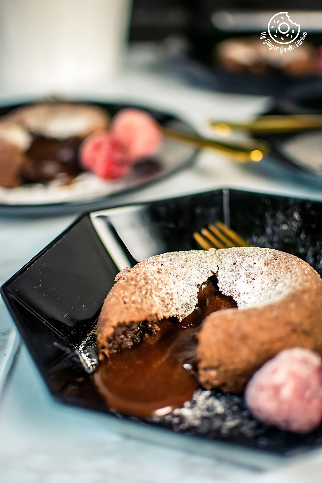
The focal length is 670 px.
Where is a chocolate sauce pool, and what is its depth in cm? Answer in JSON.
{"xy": [158, 362], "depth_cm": 21.5}
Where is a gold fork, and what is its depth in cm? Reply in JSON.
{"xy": [218, 237], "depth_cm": 25.8}
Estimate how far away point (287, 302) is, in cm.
20.9
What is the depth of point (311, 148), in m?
0.33
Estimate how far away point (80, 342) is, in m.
0.22
